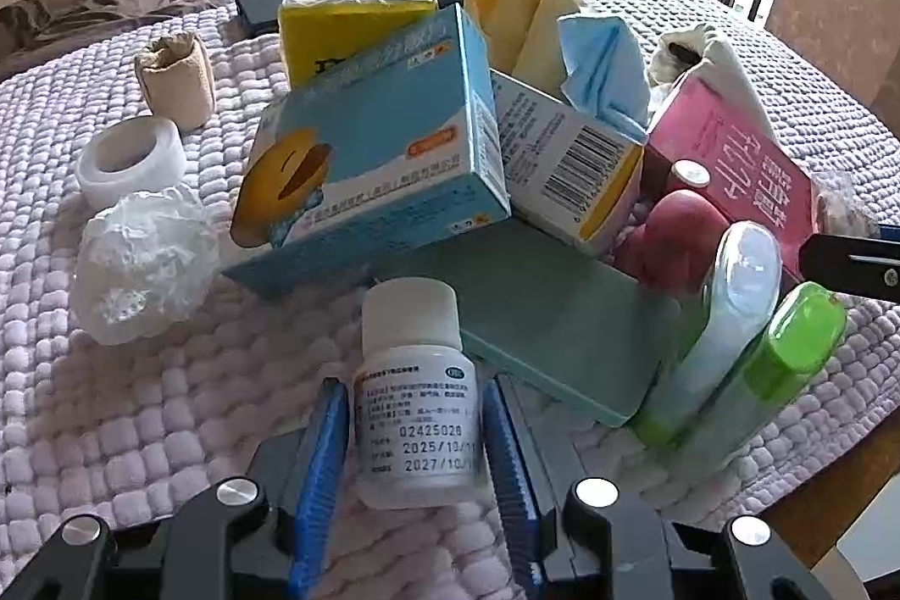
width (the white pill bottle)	2.8 cm
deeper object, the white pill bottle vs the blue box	the blue box
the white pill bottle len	5.2 cm
